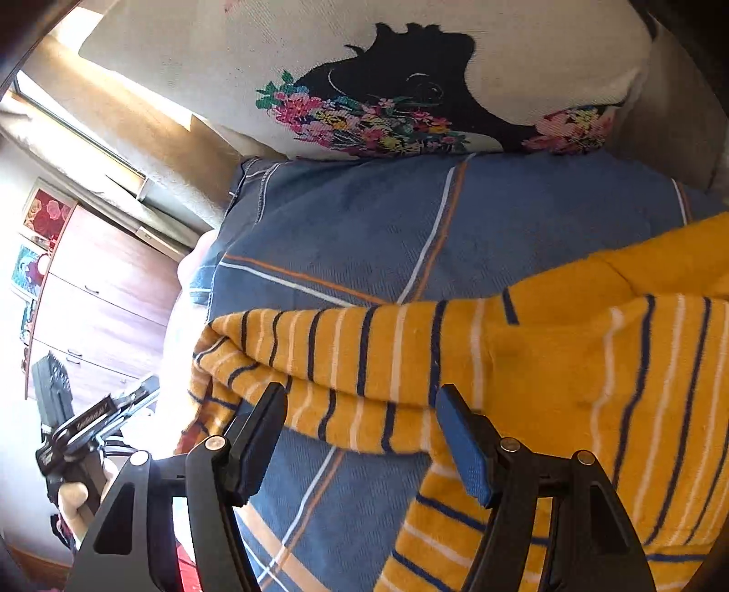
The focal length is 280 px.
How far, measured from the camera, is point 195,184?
0.34m

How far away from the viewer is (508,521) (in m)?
0.04

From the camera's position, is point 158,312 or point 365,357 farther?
point 158,312

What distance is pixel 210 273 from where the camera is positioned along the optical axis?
0.31 meters

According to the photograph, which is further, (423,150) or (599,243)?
(423,150)

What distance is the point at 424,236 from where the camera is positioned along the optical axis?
17.5cm

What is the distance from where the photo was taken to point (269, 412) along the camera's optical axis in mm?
90

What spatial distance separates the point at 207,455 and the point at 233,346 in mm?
176

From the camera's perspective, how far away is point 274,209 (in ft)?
0.86

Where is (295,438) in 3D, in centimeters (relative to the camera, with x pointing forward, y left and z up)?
(17.9, 4.6, -8.8)

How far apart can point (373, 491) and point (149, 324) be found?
1.78 meters

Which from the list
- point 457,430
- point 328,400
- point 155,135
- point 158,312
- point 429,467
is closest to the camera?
point 457,430

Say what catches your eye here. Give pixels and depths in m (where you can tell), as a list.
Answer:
- sweater [570, 364]: 0.101 m
- cushion [319, 55]
- bedspread [365, 228]: 0.200 m

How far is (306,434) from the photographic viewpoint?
171 mm

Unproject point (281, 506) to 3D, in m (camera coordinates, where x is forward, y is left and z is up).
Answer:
(0.165, 0.058, -0.143)

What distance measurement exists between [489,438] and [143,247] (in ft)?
5.54

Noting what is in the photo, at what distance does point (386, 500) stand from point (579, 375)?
0.390 ft

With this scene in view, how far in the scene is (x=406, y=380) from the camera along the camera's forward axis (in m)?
0.14
